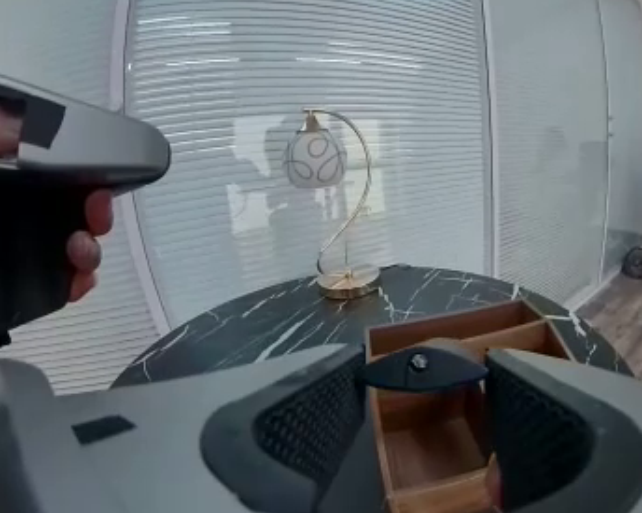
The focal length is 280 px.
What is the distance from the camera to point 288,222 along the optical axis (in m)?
0.766

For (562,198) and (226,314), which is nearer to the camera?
(226,314)

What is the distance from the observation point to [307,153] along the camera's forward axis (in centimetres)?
52.4

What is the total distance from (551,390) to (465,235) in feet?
3.123

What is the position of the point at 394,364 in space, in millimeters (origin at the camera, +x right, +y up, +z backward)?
(25, -41, -101)

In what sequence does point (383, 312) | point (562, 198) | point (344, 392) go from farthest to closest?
1. point (562, 198)
2. point (383, 312)
3. point (344, 392)

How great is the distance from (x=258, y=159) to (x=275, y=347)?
0.446 metres

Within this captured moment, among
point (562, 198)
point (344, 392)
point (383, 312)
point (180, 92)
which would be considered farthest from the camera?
point (562, 198)

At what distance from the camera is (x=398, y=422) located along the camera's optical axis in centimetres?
28.1

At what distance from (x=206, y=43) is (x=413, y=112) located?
23.24 inches

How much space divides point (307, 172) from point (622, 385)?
1.777 ft

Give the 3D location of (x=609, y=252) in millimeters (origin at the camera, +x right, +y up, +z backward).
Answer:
(1810, -53, -1195)

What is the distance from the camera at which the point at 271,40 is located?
2.037 feet

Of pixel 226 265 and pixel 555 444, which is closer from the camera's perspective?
pixel 555 444

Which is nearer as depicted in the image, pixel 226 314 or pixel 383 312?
pixel 383 312

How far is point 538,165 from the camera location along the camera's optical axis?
86.9cm

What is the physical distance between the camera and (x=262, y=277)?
788 mm

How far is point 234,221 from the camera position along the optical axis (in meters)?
0.735

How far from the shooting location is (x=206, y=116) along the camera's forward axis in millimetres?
653

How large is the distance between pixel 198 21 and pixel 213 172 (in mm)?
374

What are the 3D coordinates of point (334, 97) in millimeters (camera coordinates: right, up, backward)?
(15, 416, -693)

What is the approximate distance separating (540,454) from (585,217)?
5.391 ft

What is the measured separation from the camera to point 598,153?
0.947 m
